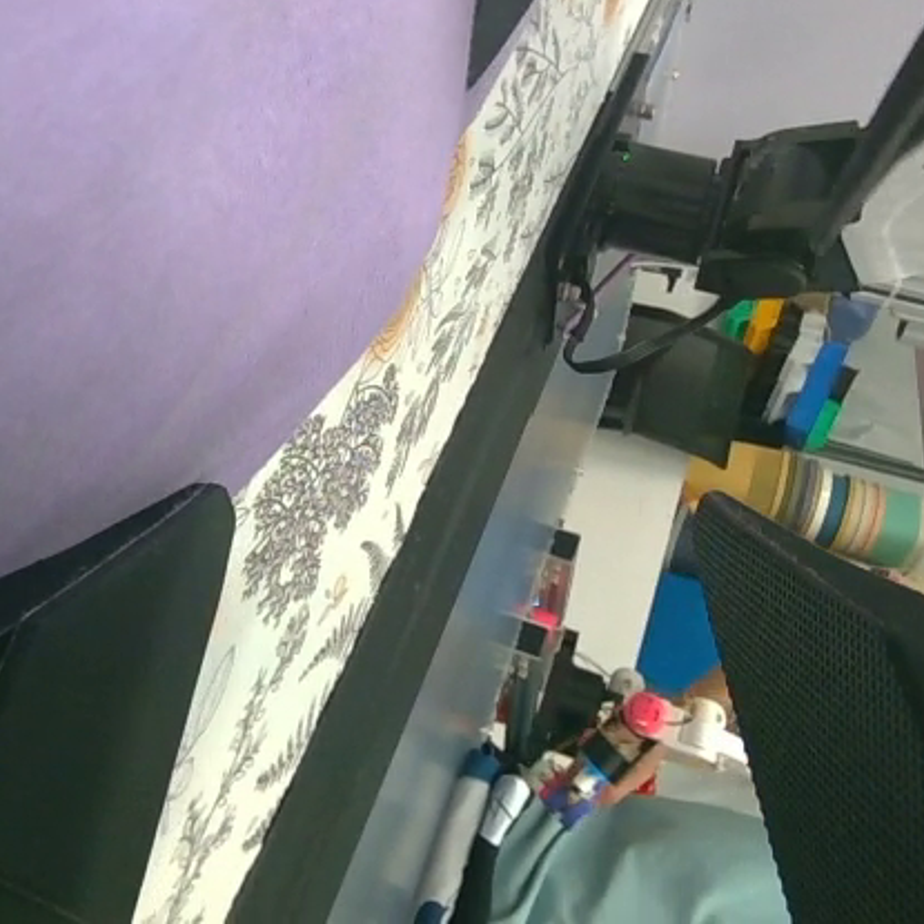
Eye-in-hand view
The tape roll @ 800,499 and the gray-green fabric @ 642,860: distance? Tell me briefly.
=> They're about 76.9 inches apart.
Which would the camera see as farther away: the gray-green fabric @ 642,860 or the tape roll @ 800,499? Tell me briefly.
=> The tape roll, by depth.
